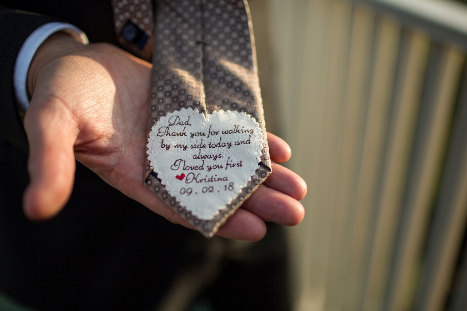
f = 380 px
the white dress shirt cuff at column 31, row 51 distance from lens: 0.253 m.
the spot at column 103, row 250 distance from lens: 0.326 m.
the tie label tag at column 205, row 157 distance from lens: 0.237 m.
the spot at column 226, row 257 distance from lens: 0.354 m.
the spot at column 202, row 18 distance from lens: 0.289 m.
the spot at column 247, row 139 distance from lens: 0.240 m.
